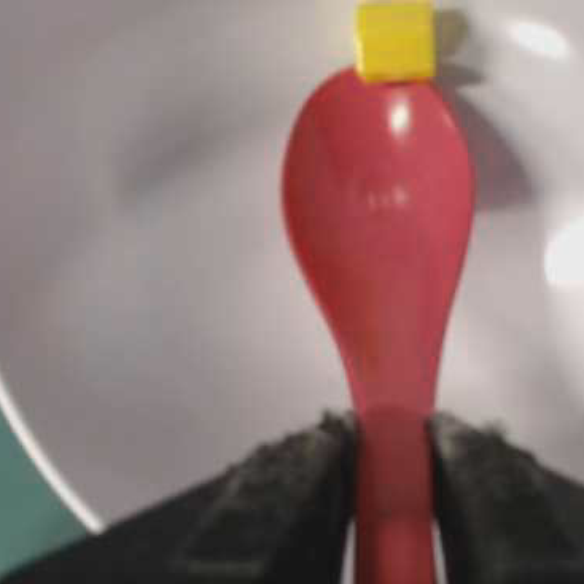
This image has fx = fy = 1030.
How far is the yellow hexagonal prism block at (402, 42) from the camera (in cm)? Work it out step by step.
True span ~ 1.4 cm
Opposite edges: (355, 42), (436, 42)
Apparent span = 436 - 355 = 81 px
Depth = focal length * true span / apparent span = 1030 * 1.4 / 81 = 17.8 cm
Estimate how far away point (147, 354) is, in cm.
20.6
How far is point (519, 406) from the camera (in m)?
0.215
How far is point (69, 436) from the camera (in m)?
0.190
